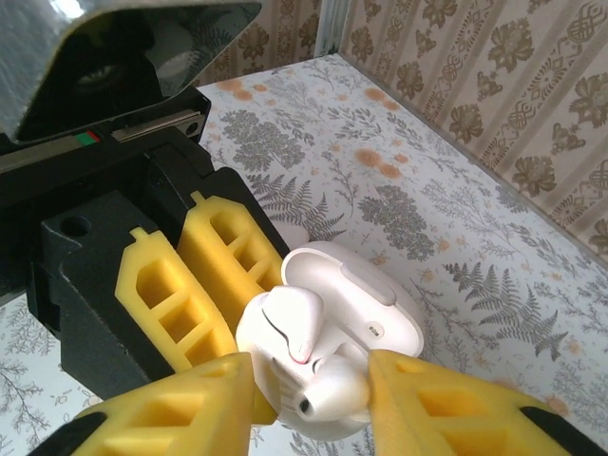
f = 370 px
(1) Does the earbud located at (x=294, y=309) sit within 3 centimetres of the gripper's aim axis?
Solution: Yes
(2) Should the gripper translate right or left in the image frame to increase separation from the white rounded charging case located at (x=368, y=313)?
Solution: left
